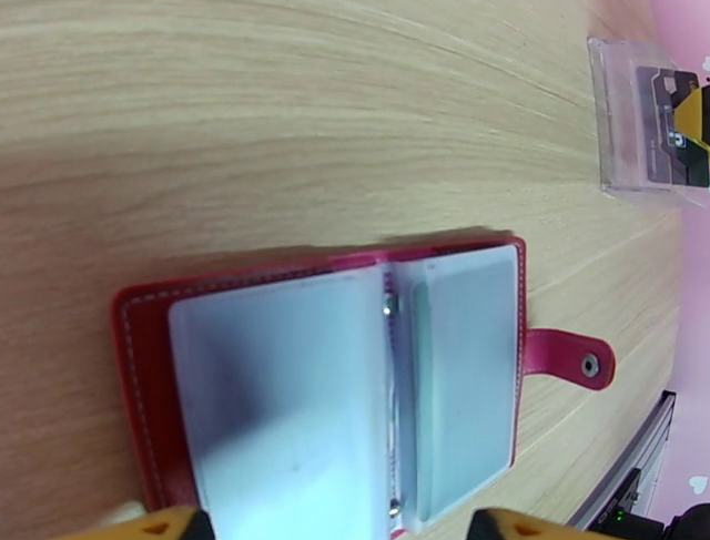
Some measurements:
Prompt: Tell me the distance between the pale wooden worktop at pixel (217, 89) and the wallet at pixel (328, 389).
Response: About 8.0 cm

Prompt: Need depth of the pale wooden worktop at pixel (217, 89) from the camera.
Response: About 10.2 cm

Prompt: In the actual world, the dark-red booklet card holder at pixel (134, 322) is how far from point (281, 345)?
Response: About 3.5 cm

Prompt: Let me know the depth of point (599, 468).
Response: About 31.2 cm

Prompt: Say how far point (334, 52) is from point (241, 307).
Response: About 7.7 cm

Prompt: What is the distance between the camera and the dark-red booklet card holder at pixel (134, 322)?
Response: About 8.6 cm

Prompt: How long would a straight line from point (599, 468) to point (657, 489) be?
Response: About 44.5 cm

